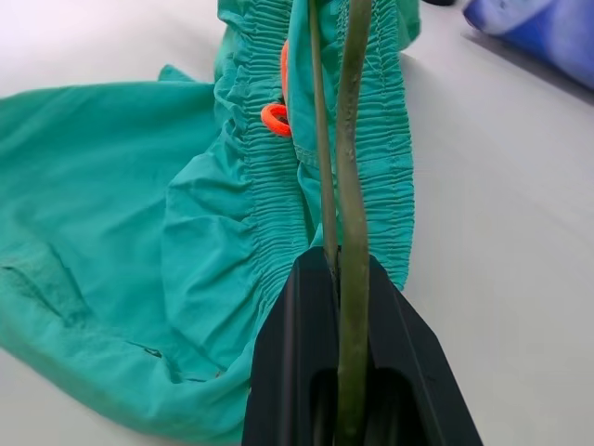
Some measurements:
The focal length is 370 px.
the spot at pixel [284, 209] behind the spot at pixel [360, 323] (depth) (centimetres): 7
sensor-to-spot at pixel [544, 69] distance (centimetres): 46
larger camera distance the spot at pixel [252, 401] or the spot at pixel [251, 45]: spot at pixel [251, 45]
